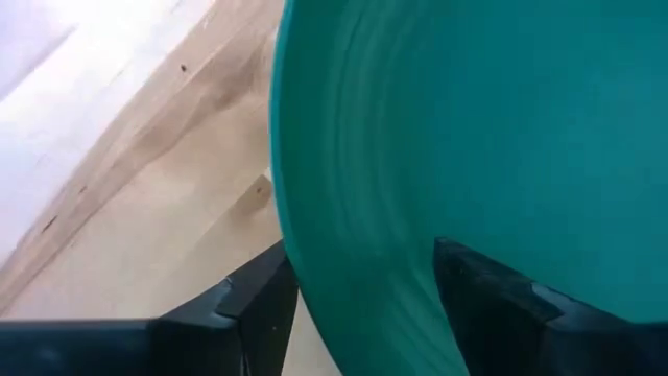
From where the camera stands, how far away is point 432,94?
119 mm

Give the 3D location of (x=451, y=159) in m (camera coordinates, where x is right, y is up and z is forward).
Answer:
(0.041, 0.011, 0.121)

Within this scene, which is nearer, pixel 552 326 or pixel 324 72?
pixel 552 326

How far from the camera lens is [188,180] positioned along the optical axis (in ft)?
0.403

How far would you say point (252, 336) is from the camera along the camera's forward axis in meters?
0.062

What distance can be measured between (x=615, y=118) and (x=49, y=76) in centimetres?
20.8

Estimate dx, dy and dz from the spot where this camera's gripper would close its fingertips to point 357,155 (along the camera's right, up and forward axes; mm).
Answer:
(-3, 31, 3)

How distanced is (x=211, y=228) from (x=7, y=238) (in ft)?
0.236

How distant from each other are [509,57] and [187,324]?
13.1 centimetres

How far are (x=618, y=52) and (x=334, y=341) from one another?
142 millimetres

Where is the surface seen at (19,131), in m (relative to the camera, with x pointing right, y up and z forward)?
(-0.115, 0.022, 0.121)

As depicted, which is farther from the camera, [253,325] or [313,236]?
[313,236]

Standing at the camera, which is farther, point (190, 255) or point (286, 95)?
point (190, 255)

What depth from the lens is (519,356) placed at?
2.56 inches

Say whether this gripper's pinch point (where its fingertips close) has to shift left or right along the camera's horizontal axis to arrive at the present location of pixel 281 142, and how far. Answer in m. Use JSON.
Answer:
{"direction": "left", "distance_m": 0.026}

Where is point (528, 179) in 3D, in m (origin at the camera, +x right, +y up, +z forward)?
(0.070, 0.004, 0.123)

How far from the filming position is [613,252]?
12.2 centimetres

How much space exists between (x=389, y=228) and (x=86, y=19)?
0.442ft

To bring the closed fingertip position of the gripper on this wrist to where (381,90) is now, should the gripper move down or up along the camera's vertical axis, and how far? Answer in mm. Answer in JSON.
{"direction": "up", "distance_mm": 53}

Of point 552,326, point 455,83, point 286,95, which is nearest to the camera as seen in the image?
point 552,326

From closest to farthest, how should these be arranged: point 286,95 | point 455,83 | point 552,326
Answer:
point 552,326 < point 286,95 < point 455,83

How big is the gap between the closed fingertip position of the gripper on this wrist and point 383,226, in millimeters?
10

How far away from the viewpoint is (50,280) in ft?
0.392

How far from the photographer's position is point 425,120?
120mm

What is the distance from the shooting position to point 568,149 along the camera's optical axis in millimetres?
124

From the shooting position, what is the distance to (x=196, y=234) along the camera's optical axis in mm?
122
